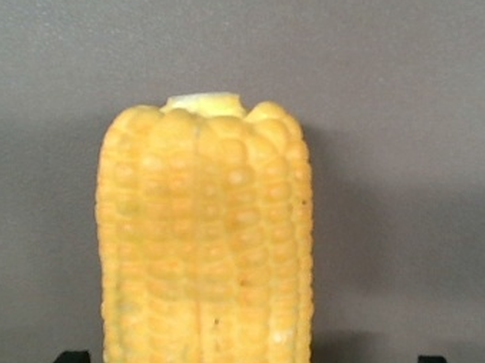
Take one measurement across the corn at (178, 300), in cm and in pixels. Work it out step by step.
Real size ~ 4.7 cm
Endpoints: (103, 302), (310, 299)
Apparent size = sqrt((310 - 103)**2 + (302 - 299)**2) = 207 px
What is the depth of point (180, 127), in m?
0.118
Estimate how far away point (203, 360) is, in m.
0.119
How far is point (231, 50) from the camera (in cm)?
15.4
